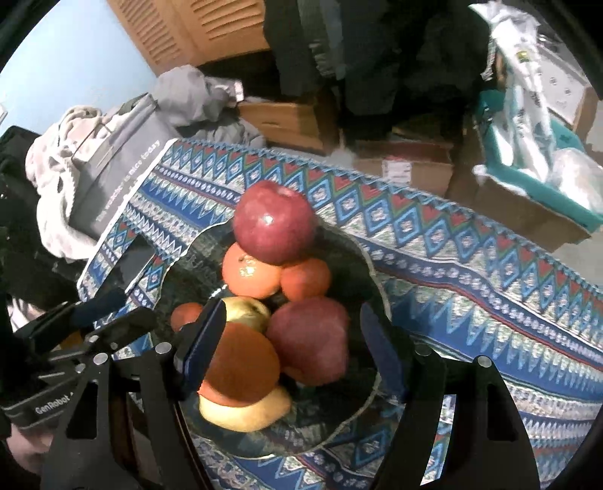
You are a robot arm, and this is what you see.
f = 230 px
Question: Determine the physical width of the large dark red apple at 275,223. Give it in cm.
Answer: About 6.8 centimetres, judging by the image.

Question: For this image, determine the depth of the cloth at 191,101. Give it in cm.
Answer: The camera is 56.3 centimetres from the cloth at 191,101.

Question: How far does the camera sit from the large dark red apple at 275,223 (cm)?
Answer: It's roughly 17.2 centimetres from the lens.

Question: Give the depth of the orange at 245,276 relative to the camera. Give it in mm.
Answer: Depth: 213 millimetres.

